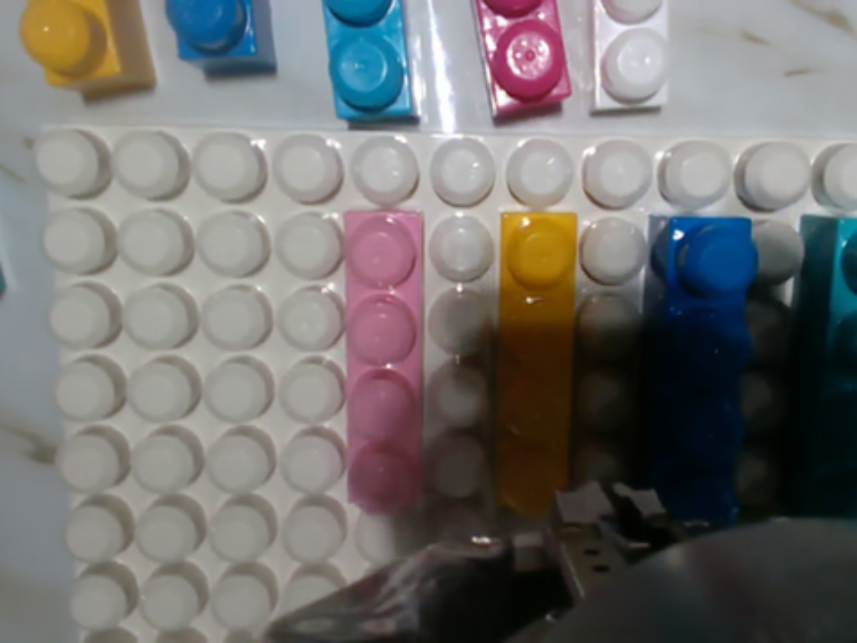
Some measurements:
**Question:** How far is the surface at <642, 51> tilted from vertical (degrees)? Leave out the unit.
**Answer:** 66

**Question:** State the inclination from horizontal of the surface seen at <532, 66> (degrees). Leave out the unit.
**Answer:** 4

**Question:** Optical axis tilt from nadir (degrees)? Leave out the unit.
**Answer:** 10

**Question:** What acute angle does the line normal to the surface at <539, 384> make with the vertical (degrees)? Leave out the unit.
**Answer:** 4

